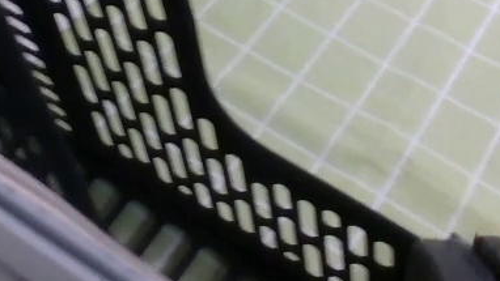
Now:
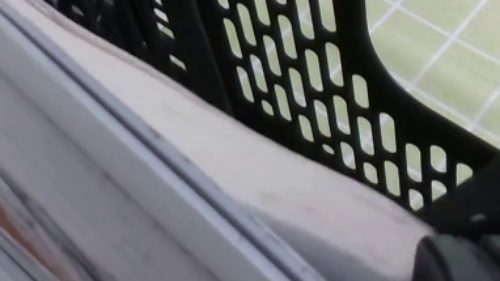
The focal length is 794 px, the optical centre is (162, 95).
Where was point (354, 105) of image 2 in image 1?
[204, 147]
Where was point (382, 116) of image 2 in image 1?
[231, 157]
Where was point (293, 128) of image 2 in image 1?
[151, 171]
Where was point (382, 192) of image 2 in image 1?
[235, 232]
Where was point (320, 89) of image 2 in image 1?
[172, 132]
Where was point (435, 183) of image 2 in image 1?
[282, 220]
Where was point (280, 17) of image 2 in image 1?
[129, 64]
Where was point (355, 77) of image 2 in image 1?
[203, 121]
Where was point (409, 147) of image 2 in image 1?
[256, 186]
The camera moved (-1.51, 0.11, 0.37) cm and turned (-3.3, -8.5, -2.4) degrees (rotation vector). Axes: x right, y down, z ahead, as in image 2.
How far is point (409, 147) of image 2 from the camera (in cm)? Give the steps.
Same point in image 1: (256, 186)
Lens distortion: small
Corrected for the turn = (256, 186) rotated by (3.3, 8.5, 2.4) degrees = (375, 148)
Parallax in x = 375 − 409 = -34 px
Pixels from centre = 375 − 162 = 213 px
Depth = (focal length × move right − pixels from centre × move ahead) ÷ parallax = (794 × (-1.51) − 213 × 0.37) ÷ (-34) = (-1198.94 − 78.81) ÷ (-34) = -1277.75 ÷ (-34) = 37.6 cm
